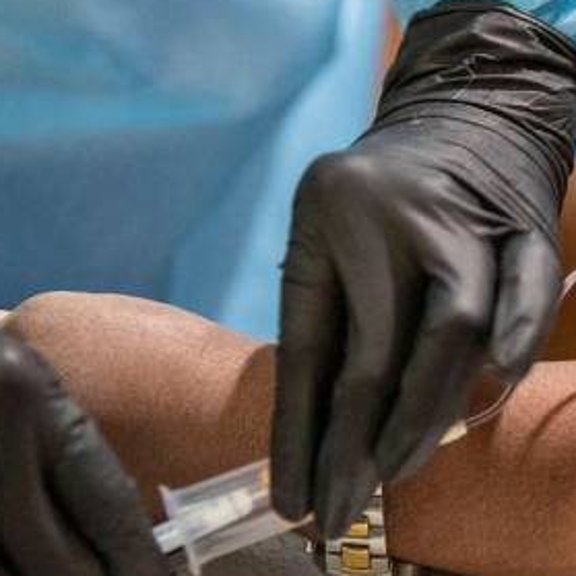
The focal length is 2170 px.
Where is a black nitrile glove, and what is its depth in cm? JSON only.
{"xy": [426, 250], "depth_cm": 67.6}
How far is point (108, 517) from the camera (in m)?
0.655
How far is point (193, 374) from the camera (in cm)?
75.9
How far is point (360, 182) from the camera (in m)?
0.678
